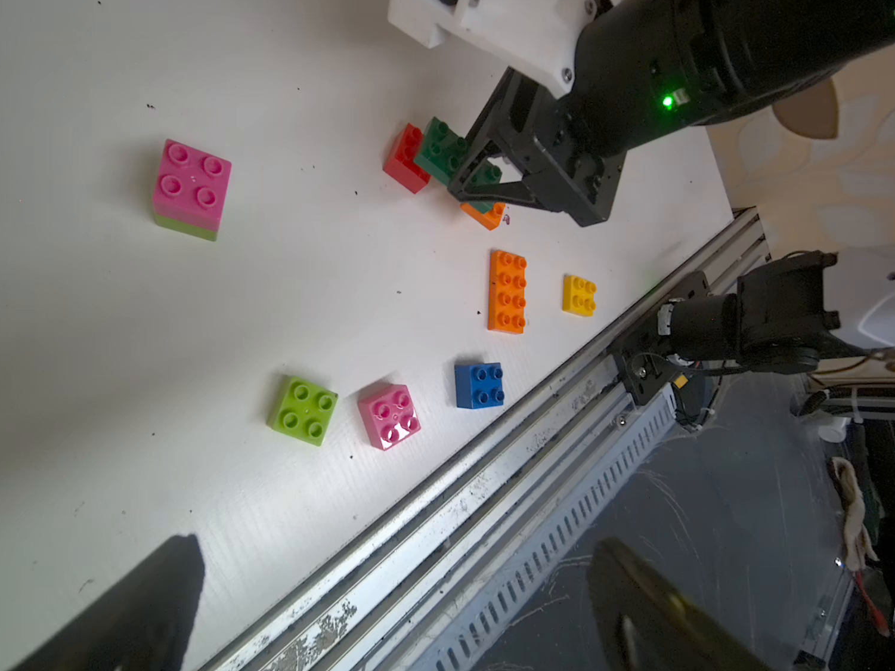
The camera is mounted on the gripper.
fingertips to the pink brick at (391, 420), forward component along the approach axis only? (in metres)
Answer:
0.15m ahead.
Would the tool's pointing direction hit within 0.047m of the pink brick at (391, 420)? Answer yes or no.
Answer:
No
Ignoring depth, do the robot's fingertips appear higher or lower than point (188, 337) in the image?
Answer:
In the image, the robot's fingertips appear lower than point (188, 337).
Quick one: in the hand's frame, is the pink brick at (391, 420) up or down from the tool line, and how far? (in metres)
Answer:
It's 0.08m down.
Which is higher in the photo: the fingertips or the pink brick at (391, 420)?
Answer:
The pink brick at (391, 420) is higher in the photo.
